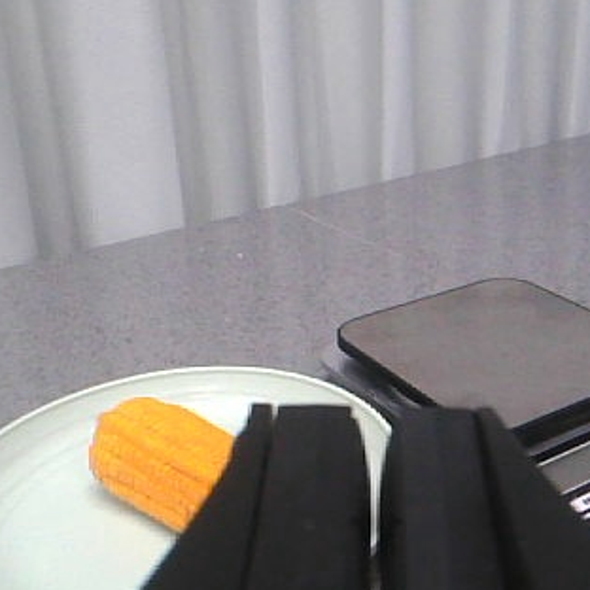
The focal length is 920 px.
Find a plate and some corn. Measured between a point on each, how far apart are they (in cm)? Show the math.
Plate: pixel (33, 553), depth ≈ 39.5 cm
Corn: pixel (159, 458), depth ≈ 39.6 cm
Difference in the image plane ≈ 6.6 cm
Depth difference = 39.6 − 39.5 = 0.1 cm
Total distance = √(difference in the image plane² + depth difference²) = √(6.6² + 0.1²) = 6.6 cm
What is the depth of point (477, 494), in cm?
9.8
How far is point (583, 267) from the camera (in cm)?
69.3
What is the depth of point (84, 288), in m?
0.69
